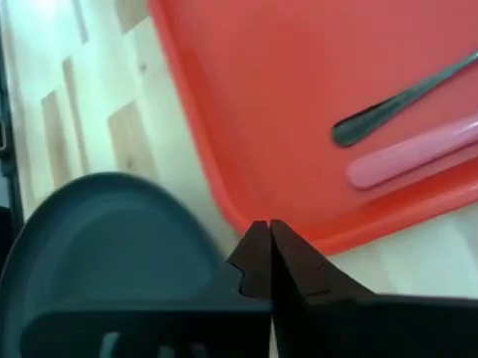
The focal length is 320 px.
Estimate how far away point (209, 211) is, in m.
0.245
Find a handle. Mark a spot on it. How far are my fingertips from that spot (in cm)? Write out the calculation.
Where the fingertips would meet: pixel (263, 236), depth ~ 10.9 cm
Handle: pixel (386, 163), depth ~ 18.9 cm
Ahead = object depth - fingertip depth = 18.9 - 10.9 = 8.0 cm
Right of the fingertips ~ 8.1 cm
Down from the fingertips ~ -2.9 cm
Total distance = sqrt(ahead**2 + right**2 + down**2) = sqrt(8.0**2 + 8.1**2 + (-2.9)**2) = 11.7 cm
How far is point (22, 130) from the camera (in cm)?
37.0
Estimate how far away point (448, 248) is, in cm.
17.6
